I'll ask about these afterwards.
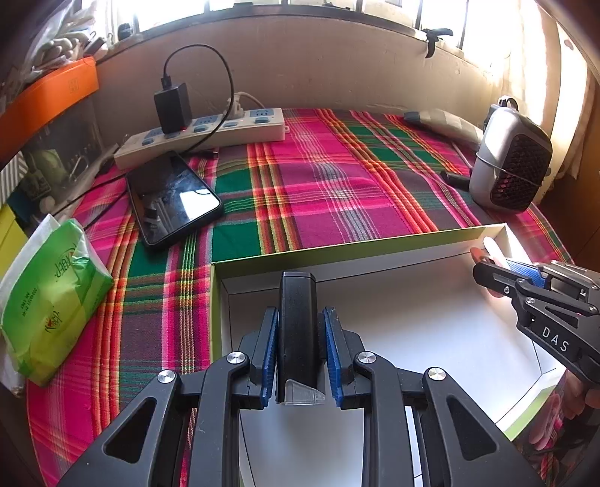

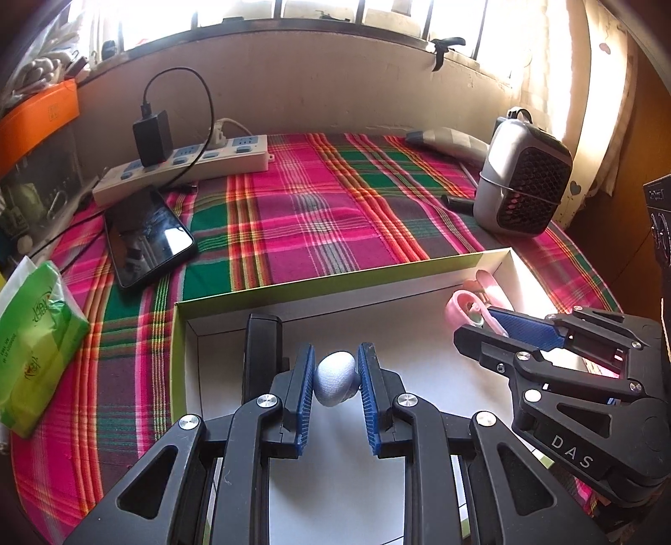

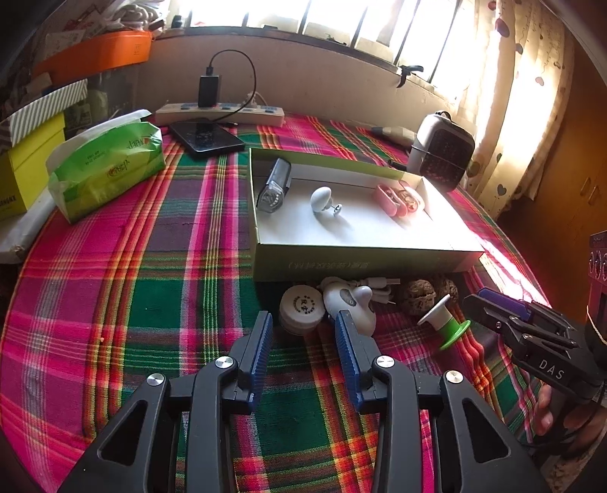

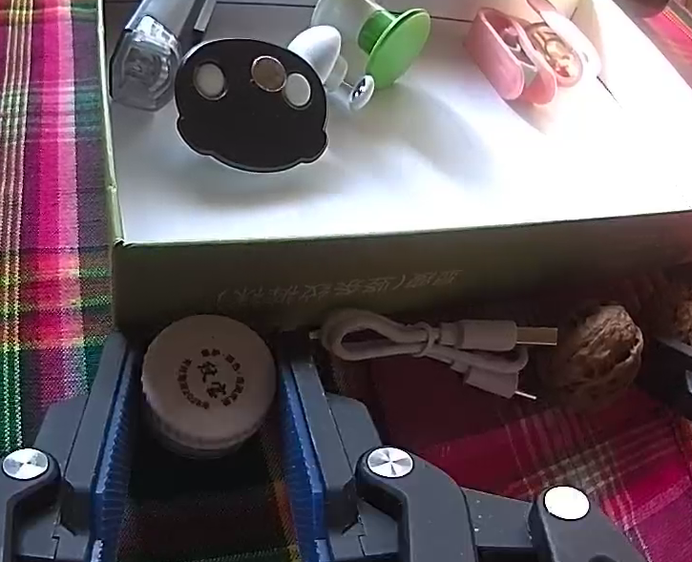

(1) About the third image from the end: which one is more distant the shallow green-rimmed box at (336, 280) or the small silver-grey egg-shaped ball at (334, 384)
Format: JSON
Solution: {"value": "shallow green-rimmed box"}
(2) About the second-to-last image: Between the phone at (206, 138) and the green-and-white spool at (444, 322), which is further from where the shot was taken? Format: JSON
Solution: {"value": "phone"}
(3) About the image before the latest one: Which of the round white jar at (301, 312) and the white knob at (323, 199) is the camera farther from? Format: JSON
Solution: {"value": "white knob"}
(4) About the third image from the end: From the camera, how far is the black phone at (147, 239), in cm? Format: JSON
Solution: {"value_cm": 18.1}
